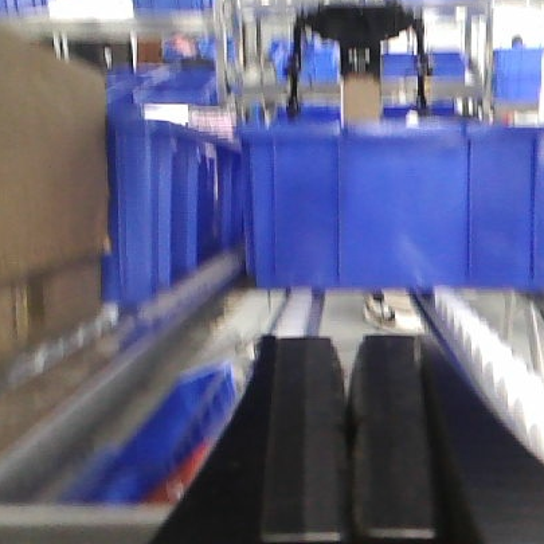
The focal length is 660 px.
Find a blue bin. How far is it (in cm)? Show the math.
Pixel: (375, 204)
Edges: (399, 287), (401, 124)
Size in pixels = sqrt((401 - 399)^2 + (287 - 124)^2) = 163 px
Physical size ≈ 17.0 cm
Distance from the camera = focal length * physical size / size in pixels = 660 * 17.0 / 163 = 68.8 cm
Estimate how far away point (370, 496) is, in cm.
7.6
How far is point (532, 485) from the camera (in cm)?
7.5
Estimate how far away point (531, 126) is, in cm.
66.4
